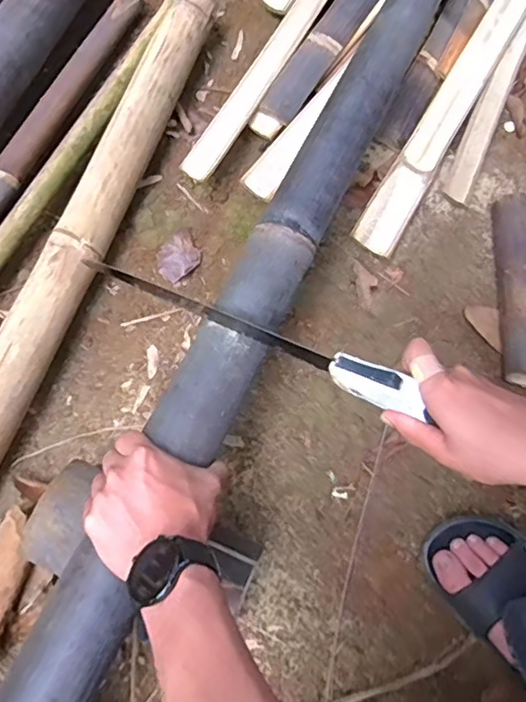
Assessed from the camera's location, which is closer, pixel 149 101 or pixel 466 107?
pixel 149 101

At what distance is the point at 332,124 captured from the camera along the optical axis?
588mm

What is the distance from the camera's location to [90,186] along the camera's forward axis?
66.6 centimetres

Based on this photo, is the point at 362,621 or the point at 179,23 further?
the point at 179,23

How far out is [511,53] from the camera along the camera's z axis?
80.8cm

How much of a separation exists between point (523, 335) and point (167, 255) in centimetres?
43.7

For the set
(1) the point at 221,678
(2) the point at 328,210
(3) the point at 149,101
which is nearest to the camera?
(1) the point at 221,678

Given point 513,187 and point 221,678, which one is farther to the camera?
point 513,187

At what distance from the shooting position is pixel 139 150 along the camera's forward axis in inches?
27.41

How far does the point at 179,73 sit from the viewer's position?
702 mm

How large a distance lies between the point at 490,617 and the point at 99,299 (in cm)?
54.4

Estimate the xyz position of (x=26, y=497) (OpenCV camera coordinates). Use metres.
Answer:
(-0.250, 0.150, 0.630)

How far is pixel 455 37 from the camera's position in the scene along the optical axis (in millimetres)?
781

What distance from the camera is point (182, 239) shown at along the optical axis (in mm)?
704

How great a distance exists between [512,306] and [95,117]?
575 millimetres

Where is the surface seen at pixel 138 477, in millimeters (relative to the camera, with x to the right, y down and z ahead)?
(-96, 94, 458)

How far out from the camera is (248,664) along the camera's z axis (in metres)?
0.362

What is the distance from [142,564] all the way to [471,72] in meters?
0.761

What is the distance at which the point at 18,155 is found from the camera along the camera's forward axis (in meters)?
0.699

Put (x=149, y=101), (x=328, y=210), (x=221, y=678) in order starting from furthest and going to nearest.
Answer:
(x=149, y=101), (x=328, y=210), (x=221, y=678)

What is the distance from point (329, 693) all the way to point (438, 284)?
0.464 meters

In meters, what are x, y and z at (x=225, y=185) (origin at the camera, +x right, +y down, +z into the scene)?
(-0.049, -0.226, 0.737)

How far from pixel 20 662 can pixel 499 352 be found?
574 millimetres
